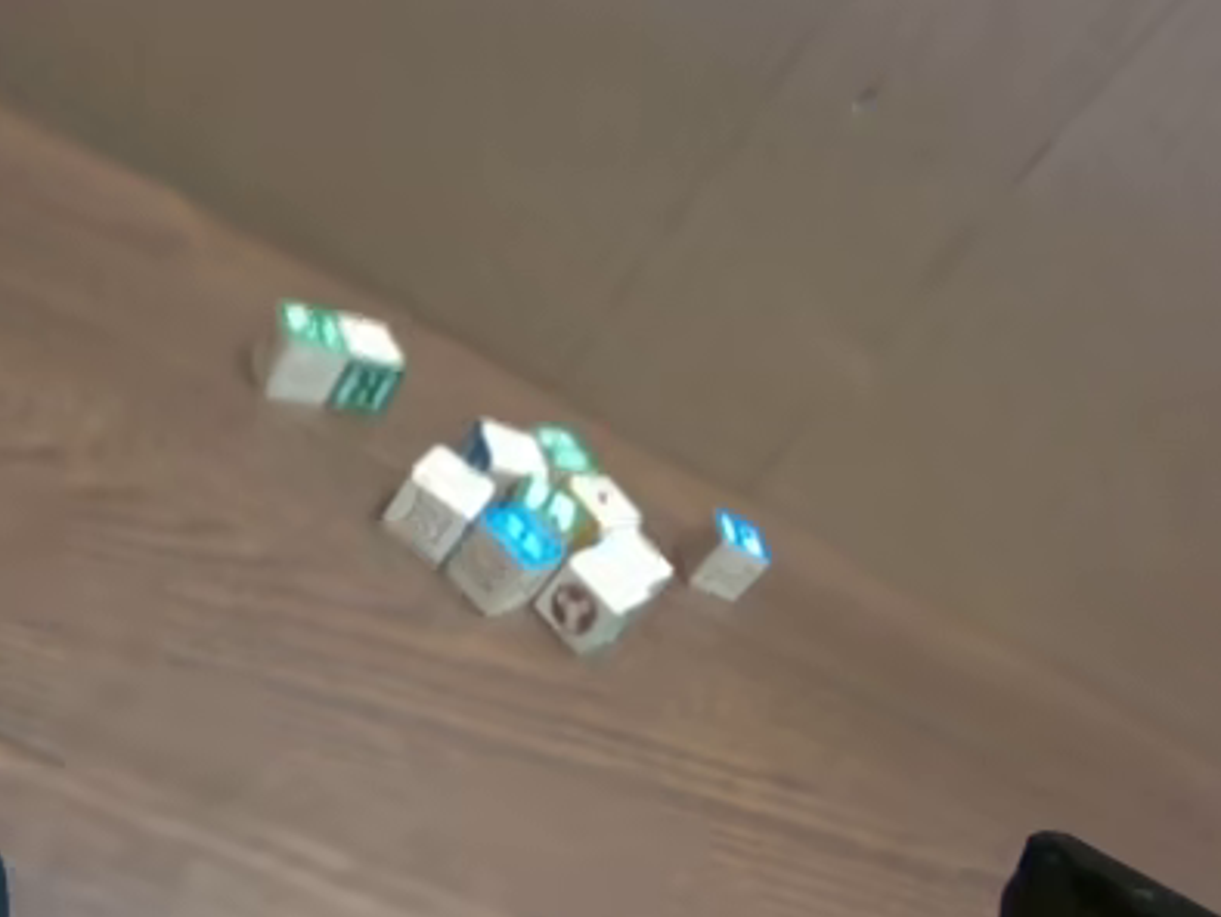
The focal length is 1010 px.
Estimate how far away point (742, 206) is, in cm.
55.2
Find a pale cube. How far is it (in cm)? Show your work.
Location: (608, 580)
Edge pixels: (568, 559), (634, 615)
Size in pixels = √((634 − 568)² + (615 − 559)²) = 87 px
True size ≈ 3.5 cm
Distance from the camera = focal length × true size ÷ size in pixels = 1010 × 3.5 ÷ 87 = 40.6 cm
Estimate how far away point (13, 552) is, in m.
0.303
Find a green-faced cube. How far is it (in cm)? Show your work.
Location: (326, 364)
Edge pixels: (263, 345), (400, 376)
Size in pixels = √((400 − 263)² + (376 − 345)²) = 140 px
True size ≈ 6.3 cm
Distance from the camera = focal length × true size ÷ size in pixels = 1010 × 6.3 ÷ 140 = 45.5 cm
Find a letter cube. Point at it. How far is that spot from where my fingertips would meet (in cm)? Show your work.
Where the fingertips would meet: pixel (455, 891), depth ≈ 9.5 cm
Letter cube: pixel (444, 497), depth ≈ 39.9 cm
Forward = object depth − fingertip depth = 39.9 − 9.5 = 30.4 cm
Right of the fingertips ≈ -0.8 cm
Down from the fingertips ≈ -4.9 cm
Total distance = √(forward² + right² + down²) = √(30.4² + (-0.8)² + (-4.9)²) = 30.8 cm
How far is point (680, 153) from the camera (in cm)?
53.8
